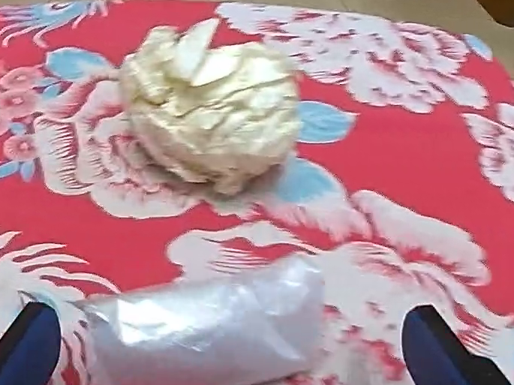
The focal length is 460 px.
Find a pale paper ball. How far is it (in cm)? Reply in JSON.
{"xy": [213, 116], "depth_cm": 15.7}
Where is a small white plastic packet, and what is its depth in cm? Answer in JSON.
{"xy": [250, 326], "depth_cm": 12.0}
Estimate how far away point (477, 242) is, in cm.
18.8
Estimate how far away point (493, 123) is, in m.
0.251
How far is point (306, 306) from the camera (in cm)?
12.6
